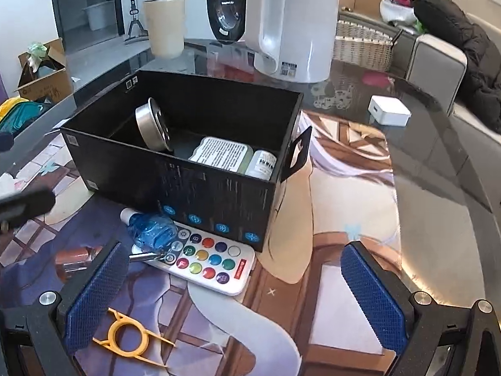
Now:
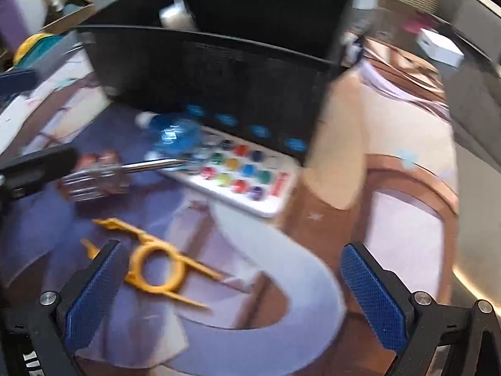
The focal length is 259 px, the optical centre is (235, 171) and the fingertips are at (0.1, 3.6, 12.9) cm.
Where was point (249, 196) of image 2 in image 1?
[216, 280]
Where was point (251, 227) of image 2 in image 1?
[220, 303]
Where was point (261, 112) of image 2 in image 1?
[222, 214]
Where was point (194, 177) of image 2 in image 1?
[172, 266]
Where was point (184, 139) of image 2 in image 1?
[160, 236]
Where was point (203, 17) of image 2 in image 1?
[170, 114]
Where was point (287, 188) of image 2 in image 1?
[247, 271]
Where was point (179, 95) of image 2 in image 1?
[154, 196]
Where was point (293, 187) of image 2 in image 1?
[252, 270]
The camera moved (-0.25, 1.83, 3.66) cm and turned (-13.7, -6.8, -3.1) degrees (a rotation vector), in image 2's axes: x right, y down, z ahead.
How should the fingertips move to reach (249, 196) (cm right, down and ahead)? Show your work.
Match in image 1: (216, 280)
Lens distortion: too large to triangulate
Depth by eye ≈ 13.5 cm
Right of the camera = (x - centre x) * depth / focal length = (249 - 235) * 13.5 / 259 = 0.7 cm
Down from the camera = (y - centre y) * depth / focal length = (196 - 171) * 13.5 / 259 = 1.3 cm
Offset = (right, down, depth) - fingertips = (0.7, 1.3, 13.5) - (0.1, 3.6, 12.9) = (0.6, -2.3, 0.6) cm
Between the fingers? no
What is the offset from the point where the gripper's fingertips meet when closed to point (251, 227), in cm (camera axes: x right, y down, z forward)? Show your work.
Match in image 1: (220, 303)
Lens distortion: too large to triangulate
Depth by eye ≈ 13.3 cm
Right of the camera = (x - centre x) * depth / focal length = (251 - 235) * 13.3 / 259 = 0.8 cm
Down from the camera = (y - centre y) * depth / focal length = (227 - 171) * 13.3 / 259 = 2.9 cm
Offset = (right, down, depth) - fingertips = (0.8, 2.9, 13.3) - (0.1, 3.6, 12.9) = (0.7, -0.7, 0.4) cm
Between the fingers? maybe
